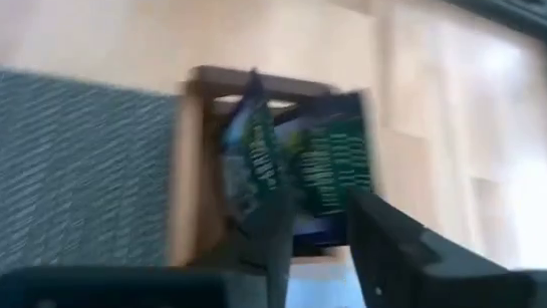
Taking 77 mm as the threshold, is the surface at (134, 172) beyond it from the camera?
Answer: Yes
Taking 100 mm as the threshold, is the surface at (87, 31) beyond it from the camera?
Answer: Yes
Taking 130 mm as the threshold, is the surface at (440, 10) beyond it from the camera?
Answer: Yes
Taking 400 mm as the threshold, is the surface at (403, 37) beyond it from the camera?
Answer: No
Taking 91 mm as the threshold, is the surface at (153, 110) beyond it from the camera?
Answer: Yes
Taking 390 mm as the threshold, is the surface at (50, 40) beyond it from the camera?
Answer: No
